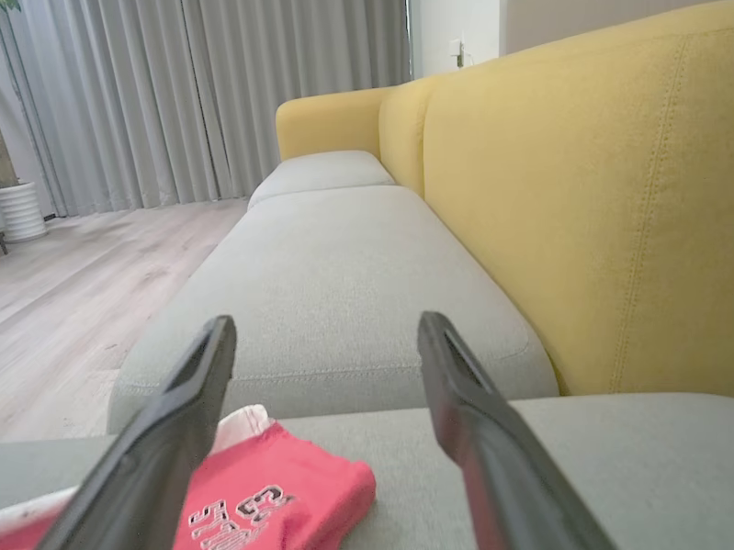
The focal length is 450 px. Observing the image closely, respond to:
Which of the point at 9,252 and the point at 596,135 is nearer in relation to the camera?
the point at 596,135

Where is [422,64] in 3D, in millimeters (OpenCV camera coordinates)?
(335, -1305, 2899)

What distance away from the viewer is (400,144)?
5.881 feet

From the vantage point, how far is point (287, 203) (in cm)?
128.7

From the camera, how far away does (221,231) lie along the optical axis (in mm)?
2524

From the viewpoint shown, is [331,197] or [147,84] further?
[147,84]

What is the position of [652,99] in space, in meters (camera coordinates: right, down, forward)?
(0.258, -0.159, 0.437)

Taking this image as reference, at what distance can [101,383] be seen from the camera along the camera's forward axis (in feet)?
3.672

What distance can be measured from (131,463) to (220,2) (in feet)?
12.217

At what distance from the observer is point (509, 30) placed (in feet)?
5.064

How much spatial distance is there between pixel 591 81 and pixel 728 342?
0.305 m

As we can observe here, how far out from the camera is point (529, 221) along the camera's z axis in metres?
0.652

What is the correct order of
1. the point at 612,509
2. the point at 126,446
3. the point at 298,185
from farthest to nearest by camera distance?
the point at 298,185 > the point at 612,509 > the point at 126,446

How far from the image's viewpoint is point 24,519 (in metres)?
0.228

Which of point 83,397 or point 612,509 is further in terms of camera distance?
point 83,397

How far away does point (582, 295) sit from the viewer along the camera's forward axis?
53.1 cm

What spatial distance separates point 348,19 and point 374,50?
26.7 cm

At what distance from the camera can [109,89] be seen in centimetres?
320.5

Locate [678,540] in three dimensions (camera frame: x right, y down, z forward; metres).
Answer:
(0.173, 0.148, 0.257)

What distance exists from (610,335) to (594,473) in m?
0.234

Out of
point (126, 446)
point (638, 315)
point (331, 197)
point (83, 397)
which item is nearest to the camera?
point (126, 446)

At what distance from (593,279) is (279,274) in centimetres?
43.9

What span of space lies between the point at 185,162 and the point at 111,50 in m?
0.911
